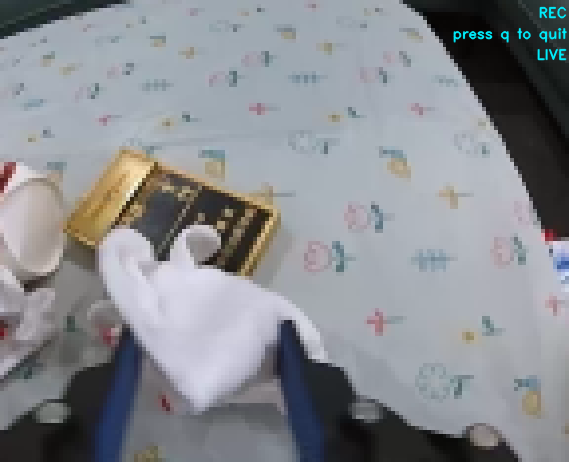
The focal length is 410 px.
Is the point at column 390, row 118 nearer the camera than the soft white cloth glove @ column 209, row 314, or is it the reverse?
the soft white cloth glove @ column 209, row 314

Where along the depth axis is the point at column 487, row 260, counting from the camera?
0.181 metres

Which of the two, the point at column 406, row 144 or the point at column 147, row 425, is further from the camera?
the point at column 406, row 144

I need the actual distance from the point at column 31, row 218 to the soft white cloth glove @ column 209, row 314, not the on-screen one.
0.103 metres

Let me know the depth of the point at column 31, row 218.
0.155 metres

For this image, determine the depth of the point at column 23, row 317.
0.145 metres

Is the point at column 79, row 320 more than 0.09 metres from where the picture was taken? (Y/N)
Y

